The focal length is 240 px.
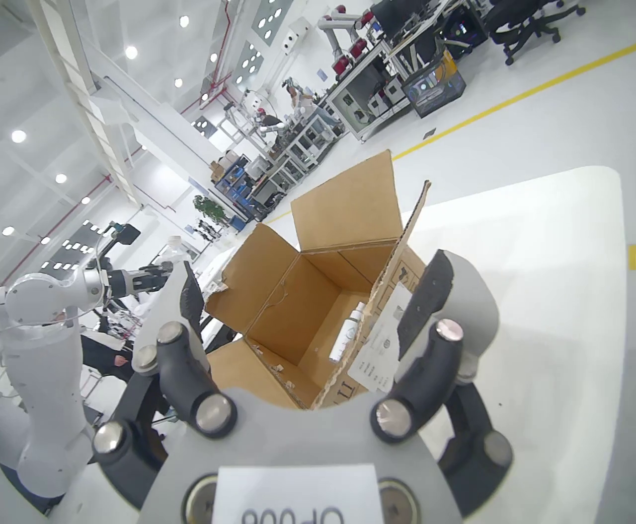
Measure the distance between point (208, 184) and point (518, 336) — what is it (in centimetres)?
680.4

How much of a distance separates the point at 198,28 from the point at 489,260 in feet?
27.515

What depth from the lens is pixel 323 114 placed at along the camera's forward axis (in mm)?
5537

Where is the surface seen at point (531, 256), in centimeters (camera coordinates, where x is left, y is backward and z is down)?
(-32.2, -32.1, 0.6)

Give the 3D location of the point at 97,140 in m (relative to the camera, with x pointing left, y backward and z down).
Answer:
(5.494, -5.969, -2.944)

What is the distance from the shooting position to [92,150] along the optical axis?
6364mm

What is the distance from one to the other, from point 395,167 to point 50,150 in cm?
763.8

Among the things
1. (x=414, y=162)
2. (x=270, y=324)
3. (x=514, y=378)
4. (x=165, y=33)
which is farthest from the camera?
(x=165, y=33)

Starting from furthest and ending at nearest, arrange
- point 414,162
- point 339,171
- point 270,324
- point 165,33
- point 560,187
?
point 165,33, point 339,171, point 414,162, point 270,324, point 560,187

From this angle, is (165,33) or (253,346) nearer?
(253,346)

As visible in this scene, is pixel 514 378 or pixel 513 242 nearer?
pixel 514 378

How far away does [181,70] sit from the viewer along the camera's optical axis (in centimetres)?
633.9

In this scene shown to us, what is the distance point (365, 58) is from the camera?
2884mm

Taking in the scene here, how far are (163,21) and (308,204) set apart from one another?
24.398 ft

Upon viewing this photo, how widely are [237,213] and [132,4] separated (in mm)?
4717

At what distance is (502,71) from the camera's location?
1935mm

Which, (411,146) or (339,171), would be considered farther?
(339,171)

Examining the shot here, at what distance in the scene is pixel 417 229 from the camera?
0.549 meters

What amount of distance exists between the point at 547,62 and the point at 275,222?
165.34 inches

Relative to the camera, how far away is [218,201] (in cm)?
637.0

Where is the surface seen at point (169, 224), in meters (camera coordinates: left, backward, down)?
(4.271, -7.313, -0.854)

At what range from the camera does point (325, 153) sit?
5505 millimetres

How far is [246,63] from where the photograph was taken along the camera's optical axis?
262.17 inches
